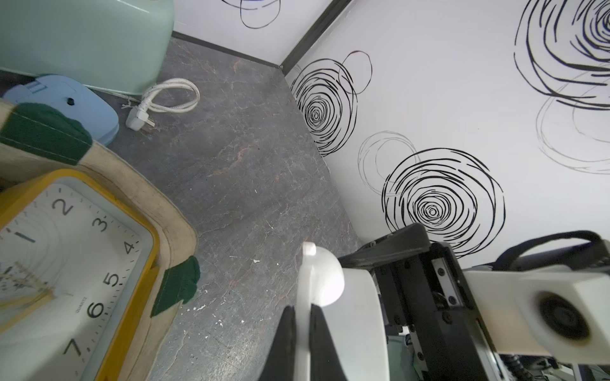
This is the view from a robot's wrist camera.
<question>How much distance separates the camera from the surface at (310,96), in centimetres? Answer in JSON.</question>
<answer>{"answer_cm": 81.2}</answer>
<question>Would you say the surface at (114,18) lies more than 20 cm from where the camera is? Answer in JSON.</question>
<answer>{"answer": true}</answer>
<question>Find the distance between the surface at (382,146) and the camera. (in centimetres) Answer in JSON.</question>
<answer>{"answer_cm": 69.6}</answer>
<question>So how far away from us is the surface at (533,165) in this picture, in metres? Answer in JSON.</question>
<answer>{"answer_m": 0.505}</answer>
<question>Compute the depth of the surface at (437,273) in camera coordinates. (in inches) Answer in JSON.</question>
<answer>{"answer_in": 7.0}</answer>
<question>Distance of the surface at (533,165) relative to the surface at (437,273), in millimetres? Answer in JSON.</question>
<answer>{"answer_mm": 559}</answer>
